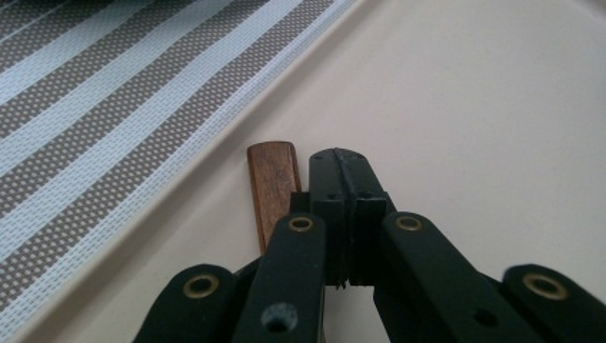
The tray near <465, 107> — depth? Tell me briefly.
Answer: It's about 14 cm away.
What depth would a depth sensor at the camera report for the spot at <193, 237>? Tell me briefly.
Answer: I'd say 10 cm.
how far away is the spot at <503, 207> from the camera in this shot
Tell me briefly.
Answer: Roughly 12 cm.
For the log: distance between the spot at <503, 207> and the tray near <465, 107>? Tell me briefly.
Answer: That's roughly 5 cm.
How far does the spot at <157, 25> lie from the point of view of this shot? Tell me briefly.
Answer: Around 13 cm.
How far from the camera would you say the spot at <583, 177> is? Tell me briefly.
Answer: Around 14 cm.
